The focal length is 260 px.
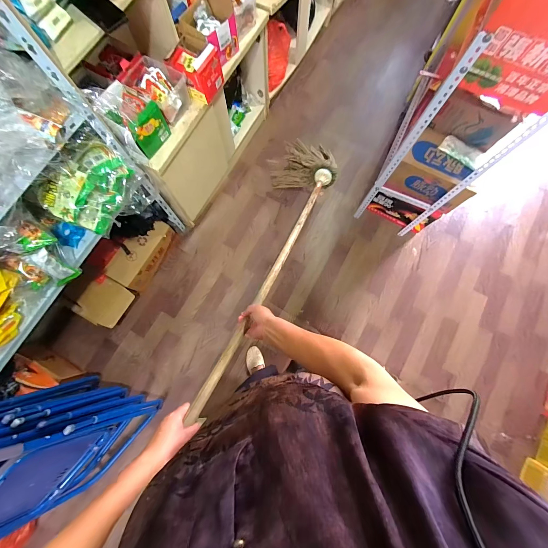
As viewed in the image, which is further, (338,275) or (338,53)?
(338,53)

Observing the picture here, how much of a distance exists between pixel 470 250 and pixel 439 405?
0.909 meters

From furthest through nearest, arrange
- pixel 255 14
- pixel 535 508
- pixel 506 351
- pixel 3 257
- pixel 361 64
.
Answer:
pixel 361 64
pixel 506 351
pixel 255 14
pixel 3 257
pixel 535 508

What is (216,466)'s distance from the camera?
24.3cm

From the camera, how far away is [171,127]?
1.050 m

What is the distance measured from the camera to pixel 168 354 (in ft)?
4.622

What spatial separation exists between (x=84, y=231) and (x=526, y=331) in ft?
7.478

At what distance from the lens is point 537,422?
135.0 centimetres

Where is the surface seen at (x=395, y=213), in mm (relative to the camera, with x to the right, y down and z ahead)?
(721, -362, 1530)

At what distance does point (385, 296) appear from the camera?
1.498 meters

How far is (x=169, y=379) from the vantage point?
4.550 ft

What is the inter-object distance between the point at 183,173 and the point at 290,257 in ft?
2.368

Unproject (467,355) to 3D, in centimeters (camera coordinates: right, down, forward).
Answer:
(109.2, 46.1, 145.8)

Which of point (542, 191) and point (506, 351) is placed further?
point (542, 191)

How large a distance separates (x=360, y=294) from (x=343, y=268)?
179 millimetres

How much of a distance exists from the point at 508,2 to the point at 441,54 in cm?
98.4

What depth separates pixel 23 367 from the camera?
3.771ft

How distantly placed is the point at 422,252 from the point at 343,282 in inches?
20.05

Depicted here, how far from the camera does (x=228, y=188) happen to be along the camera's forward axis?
5.453ft

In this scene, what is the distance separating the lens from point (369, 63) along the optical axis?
1.906 metres

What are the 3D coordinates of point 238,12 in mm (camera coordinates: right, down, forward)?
(-147, -1092, 1077)

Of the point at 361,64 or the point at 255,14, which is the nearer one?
the point at 255,14

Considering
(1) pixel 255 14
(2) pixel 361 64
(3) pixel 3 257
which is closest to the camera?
(3) pixel 3 257
